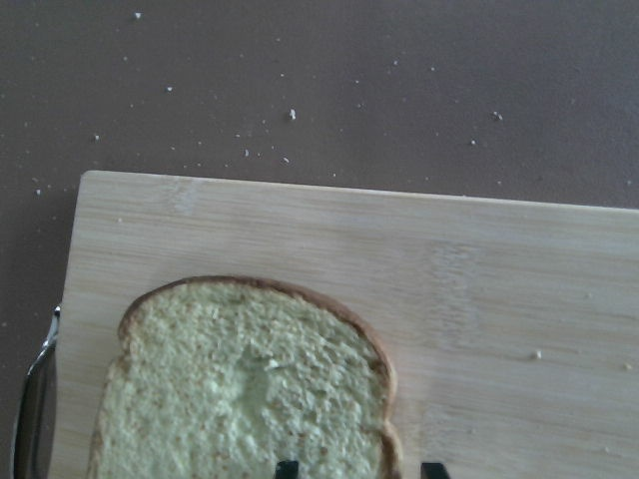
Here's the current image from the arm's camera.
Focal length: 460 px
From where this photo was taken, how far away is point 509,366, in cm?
It's 16.1 centimeters away.
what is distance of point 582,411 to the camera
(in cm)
That's 15.5 centimeters.
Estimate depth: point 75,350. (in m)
The depth is 0.199 meters.
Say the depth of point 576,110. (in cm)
Around 17.6 centimeters.
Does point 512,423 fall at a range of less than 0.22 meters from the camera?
yep
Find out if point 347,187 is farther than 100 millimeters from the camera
yep
